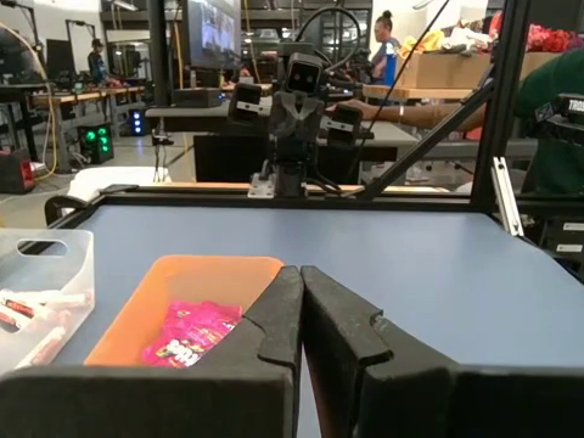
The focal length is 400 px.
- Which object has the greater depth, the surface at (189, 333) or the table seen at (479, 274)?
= table seen at (479, 274)
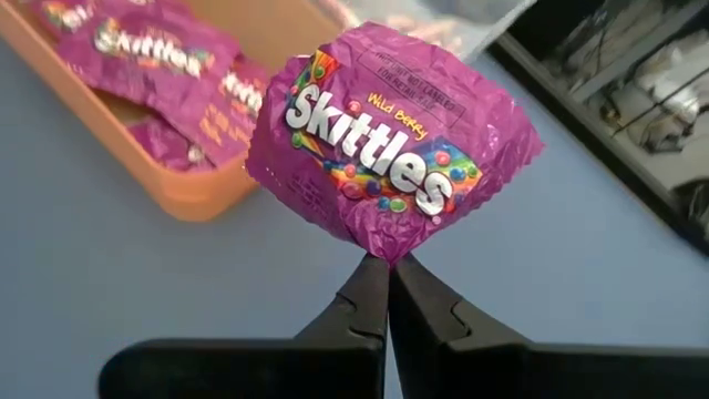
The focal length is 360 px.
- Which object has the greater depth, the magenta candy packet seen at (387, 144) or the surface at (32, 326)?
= surface at (32, 326)
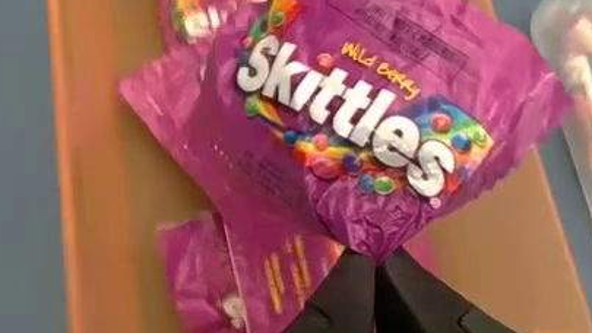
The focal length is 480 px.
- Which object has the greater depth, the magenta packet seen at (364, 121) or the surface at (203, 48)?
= surface at (203, 48)
